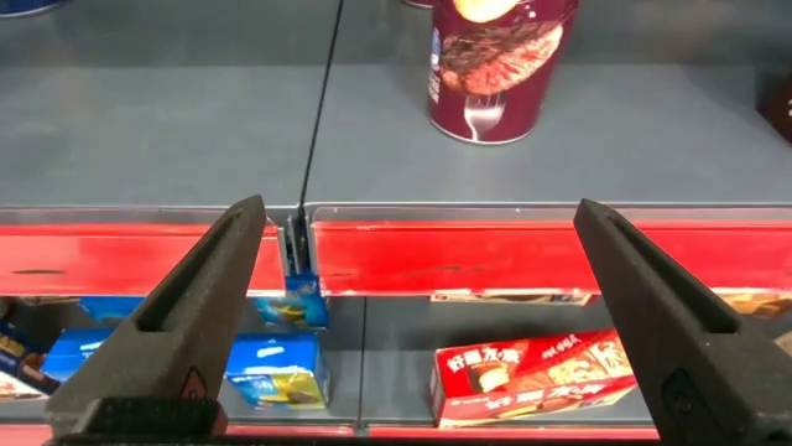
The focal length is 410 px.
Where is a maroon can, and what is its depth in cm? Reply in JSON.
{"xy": [499, 37], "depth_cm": 18.1}
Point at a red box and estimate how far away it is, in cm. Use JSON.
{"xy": [512, 379], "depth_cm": 43.7}
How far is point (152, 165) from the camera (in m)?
0.221
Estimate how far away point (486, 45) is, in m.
0.186
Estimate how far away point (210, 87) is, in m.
0.266
